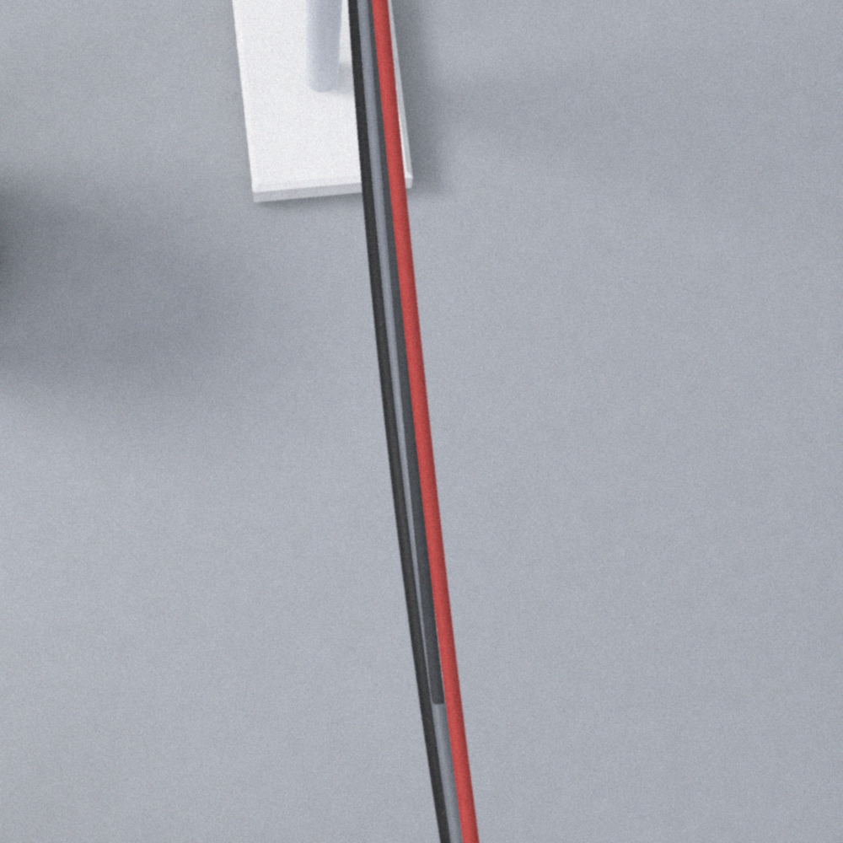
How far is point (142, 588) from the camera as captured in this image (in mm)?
895

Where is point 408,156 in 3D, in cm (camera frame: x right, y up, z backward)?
(-0.5, 9.3, -92.3)

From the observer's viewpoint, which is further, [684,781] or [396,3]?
[396,3]

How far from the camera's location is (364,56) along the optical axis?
682 millimetres

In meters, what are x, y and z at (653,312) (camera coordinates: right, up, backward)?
(0.082, 0.038, -0.928)

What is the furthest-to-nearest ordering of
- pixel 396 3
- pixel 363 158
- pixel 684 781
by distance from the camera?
pixel 396 3 → pixel 684 781 → pixel 363 158

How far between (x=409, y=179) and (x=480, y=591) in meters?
0.147

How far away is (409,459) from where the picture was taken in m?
0.669

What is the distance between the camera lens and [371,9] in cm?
64.5

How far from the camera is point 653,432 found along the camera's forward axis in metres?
0.918

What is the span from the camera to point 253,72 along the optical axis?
92.7 centimetres

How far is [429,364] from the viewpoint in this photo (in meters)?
0.920

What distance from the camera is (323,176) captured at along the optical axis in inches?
36.17

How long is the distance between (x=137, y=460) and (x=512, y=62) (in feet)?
0.650

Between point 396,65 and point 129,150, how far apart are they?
0.326 ft

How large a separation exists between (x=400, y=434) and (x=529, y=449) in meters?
0.228

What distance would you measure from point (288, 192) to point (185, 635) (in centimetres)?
15.9

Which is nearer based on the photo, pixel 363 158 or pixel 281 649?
pixel 363 158

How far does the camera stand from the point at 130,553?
0.898 meters

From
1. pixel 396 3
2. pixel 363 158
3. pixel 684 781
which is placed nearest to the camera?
pixel 363 158

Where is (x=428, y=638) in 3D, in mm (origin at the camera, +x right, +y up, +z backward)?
(2, -55, -669)

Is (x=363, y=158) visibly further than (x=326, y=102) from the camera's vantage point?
No

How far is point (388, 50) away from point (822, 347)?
1.123 feet
